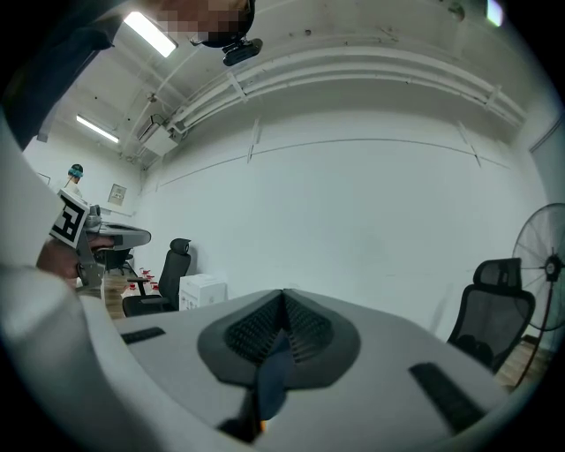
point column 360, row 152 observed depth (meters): 0.92
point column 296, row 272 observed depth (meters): 0.91
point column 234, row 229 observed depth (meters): 1.18
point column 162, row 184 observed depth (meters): 2.15
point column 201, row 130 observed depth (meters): 2.04
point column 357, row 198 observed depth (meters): 0.86
